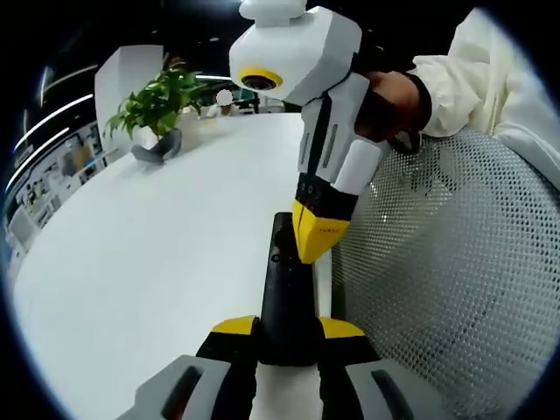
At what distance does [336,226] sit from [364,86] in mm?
79

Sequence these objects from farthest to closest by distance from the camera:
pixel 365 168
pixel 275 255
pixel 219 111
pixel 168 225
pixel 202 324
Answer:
pixel 219 111, pixel 168 225, pixel 275 255, pixel 202 324, pixel 365 168

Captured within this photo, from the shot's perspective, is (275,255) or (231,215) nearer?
(275,255)

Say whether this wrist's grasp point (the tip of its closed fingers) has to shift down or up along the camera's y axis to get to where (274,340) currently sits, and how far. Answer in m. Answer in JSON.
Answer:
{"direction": "down", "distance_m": 0.019}

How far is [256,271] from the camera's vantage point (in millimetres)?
161

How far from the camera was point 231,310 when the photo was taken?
130 mm

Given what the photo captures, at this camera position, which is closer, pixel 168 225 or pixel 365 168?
pixel 365 168

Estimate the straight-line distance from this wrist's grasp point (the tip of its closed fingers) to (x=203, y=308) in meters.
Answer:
0.07

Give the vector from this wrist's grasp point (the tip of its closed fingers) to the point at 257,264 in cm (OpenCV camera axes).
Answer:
(-2.7, -1.3, 4.2)

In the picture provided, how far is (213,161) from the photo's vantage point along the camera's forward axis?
38.8cm

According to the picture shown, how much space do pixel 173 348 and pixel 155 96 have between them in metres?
0.61

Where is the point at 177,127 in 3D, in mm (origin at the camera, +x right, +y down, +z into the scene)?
(-357, -307, 450)

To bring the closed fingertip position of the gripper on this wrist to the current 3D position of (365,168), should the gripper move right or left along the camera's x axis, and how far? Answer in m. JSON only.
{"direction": "right", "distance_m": 0.040}

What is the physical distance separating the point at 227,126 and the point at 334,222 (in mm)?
929

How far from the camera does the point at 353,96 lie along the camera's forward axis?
0.07 m

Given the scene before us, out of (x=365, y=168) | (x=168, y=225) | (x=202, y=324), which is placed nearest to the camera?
(x=365, y=168)

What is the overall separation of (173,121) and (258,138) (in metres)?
0.29

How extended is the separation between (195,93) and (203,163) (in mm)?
336

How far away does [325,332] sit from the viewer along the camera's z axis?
0.08 m

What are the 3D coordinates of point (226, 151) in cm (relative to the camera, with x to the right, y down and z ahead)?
(-16.8, -19.2, 44.6)

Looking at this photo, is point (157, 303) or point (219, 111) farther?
point (219, 111)

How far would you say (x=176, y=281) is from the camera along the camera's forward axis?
14.7 centimetres

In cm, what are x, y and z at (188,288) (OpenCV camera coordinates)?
(-9.1, 5.8, 14.2)

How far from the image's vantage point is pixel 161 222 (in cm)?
21.6

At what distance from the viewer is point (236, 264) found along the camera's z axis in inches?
6.54

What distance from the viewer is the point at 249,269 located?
0.534 ft

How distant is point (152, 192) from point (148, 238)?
156mm
